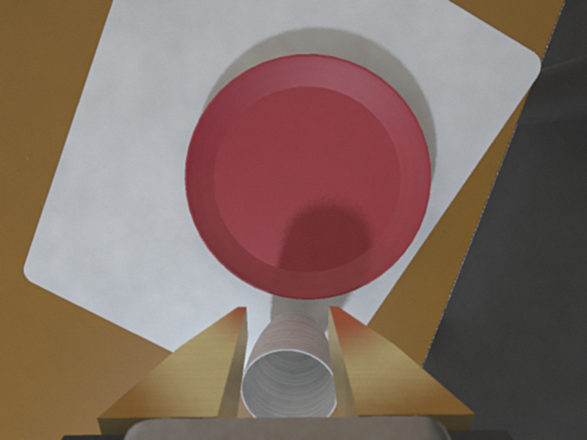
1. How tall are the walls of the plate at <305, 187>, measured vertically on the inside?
14 mm.
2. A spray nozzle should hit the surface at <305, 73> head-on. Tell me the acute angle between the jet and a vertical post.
31°.
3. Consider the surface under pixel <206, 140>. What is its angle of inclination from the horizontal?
32°.
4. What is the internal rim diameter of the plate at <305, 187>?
227 mm.
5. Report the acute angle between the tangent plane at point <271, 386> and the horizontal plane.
82°.
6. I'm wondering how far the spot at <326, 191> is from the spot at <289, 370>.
198 mm.
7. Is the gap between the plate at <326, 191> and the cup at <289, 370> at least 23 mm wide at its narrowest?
No.
